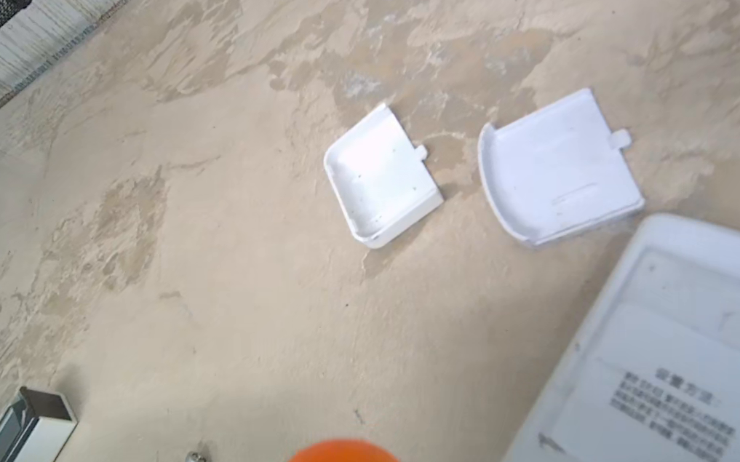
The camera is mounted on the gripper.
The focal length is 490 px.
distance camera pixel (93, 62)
Its depth is about 45 centimeters.
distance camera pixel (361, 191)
Its depth is about 22 centimeters.
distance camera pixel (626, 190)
Its depth is about 16 centimeters.
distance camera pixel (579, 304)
Its depth is about 16 centimeters.
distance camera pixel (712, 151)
Its depth is about 16 centimeters.
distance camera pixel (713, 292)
Its depth is about 13 centimeters.
